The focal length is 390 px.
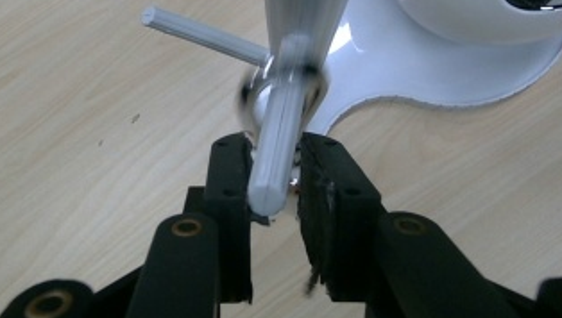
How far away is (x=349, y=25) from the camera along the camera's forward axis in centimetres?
28.2

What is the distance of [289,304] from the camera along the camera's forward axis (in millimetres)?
282

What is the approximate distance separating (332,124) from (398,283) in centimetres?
21.7

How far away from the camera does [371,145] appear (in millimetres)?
289

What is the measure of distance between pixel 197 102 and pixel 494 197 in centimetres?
22.3

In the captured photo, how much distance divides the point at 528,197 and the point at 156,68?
0.935ft

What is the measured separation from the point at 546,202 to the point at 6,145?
40.3cm

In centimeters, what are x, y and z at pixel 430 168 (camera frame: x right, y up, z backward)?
(10.5, -0.7, -28.8)

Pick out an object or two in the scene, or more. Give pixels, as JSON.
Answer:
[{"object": "white peg", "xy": [271, 165]}, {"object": "blurred metal ring", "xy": [280, 88]}]

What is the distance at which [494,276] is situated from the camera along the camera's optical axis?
0.28m

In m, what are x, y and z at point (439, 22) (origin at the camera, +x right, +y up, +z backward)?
(0.093, 0.082, -0.236)

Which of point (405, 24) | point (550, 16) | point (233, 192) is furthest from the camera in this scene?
point (405, 24)

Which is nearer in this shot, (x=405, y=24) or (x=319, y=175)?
(x=319, y=175)

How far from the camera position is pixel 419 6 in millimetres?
237

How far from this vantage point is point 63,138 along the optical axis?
0.949 feet

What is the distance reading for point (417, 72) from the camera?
0.915 feet

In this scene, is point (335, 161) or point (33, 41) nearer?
point (335, 161)

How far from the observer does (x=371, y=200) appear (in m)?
0.08
